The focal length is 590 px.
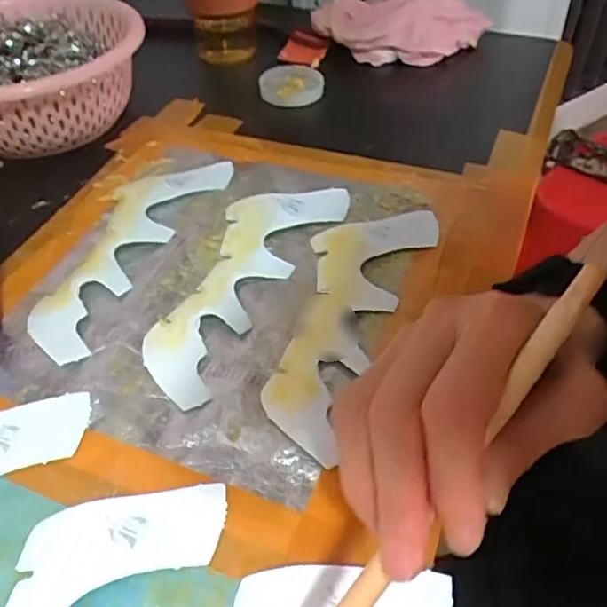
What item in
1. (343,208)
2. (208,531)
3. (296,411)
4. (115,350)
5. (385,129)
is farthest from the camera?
(385,129)

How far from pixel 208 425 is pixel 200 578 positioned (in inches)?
3.29

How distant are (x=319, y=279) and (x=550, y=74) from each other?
0.340 meters

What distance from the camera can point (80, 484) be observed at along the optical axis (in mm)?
314

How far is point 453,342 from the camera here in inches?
8.17

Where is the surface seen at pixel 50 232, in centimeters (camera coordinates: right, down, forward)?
(-19.7, -5.5, 46.1)

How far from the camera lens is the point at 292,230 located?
442 mm

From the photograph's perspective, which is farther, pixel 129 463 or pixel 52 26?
pixel 52 26

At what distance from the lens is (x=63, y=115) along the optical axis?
0.498m

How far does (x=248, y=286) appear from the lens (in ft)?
1.345

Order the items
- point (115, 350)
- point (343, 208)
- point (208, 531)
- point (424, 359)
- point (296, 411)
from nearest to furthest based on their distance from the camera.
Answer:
point (424, 359), point (208, 531), point (296, 411), point (115, 350), point (343, 208)

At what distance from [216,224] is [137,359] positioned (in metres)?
0.129

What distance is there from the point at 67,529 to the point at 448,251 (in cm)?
30.4

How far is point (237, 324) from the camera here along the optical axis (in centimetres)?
38.7

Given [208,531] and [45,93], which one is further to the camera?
[45,93]

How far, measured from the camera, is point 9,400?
0.354 meters

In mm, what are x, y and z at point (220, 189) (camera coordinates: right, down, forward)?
(-66, -90, 469)

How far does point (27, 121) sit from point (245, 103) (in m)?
0.238

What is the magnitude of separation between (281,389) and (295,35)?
41.5cm

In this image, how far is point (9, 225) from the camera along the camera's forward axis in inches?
18.59

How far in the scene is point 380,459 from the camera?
0.193 m

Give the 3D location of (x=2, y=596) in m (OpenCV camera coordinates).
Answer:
(-0.140, 0.136, 0.275)

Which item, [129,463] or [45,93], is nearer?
[129,463]
